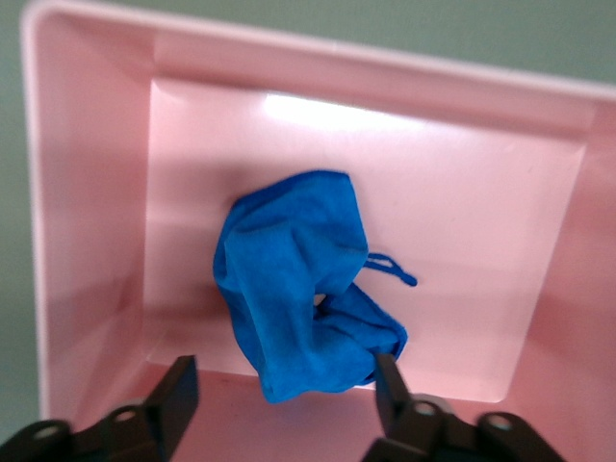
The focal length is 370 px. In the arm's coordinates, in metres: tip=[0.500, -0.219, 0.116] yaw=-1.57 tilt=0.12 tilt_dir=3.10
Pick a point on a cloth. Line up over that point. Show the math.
Cloth: at (294, 245)
Where the gripper would land: (291, 313)
Offset right in the image ≈ 0.002 m
Offset up in the image ≈ 0.036 m
Image right, in the arm's axes = (cos(yaw), sin(yaw)) = (cos(-1.57), sin(-1.57)) = (0.001, -1.000)
Image up, in the arm's axes = (-sin(yaw), cos(yaw)) = (1.000, 0.001)
Move = offset right × image right + offset up × image up = 0.002 × (0.001, -1.000) + 0.036 × (1.000, 0.001) = (0.036, -0.002) m
Target = tip + move = (0.500, -0.219) + (0.036, -0.002) = (0.536, -0.221) m
Distance to move = √(0.036² + (-0.002)²) = 0.036 m
Already lined up (within 0.02 m)? 0.036 ≥ 0.02, so no
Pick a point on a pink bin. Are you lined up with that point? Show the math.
Pink bin: at (164, 115)
Where the gripper would land: (291, 313)
Offset right in the image ≈ -0.085 m
Offset up in the image ≈ 0.115 m
Image right, in the arm's axes = (cos(yaw), sin(yaw)) = (cos(-1.57), sin(-1.57)) = (0.001, -1.000)
Image up, in the arm's axes = (-sin(yaw), cos(yaw)) = (1.000, 0.001)
Move = offset right × image right + offset up × image up = -0.085 × (0.001, -1.000) + 0.115 × (1.000, 0.001) = (0.115, 0.085) m
Target = tip + move = (0.500, -0.219) + (0.115, 0.085) = (0.615, -0.134) m
Distance to move = √(0.115² + 0.085²) = 0.143 m
Lined up (within 0.02 m)? 0.143 ≥ 0.02, so no
